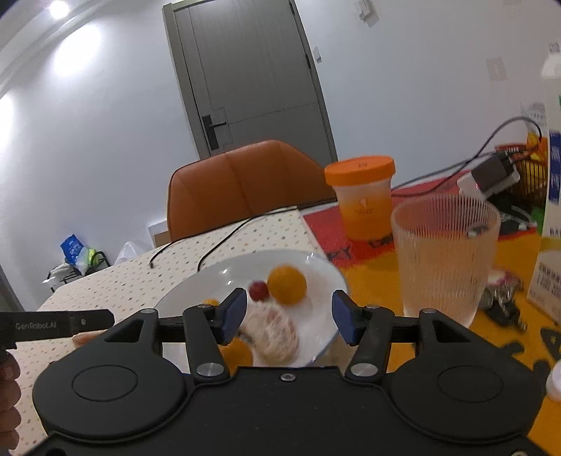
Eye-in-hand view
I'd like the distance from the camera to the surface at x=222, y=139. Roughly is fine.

160 cm

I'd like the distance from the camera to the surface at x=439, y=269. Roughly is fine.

15 cm

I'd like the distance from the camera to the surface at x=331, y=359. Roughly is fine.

19 cm

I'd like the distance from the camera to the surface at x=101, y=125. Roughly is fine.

140 cm

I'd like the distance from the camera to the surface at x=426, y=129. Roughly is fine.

76 cm

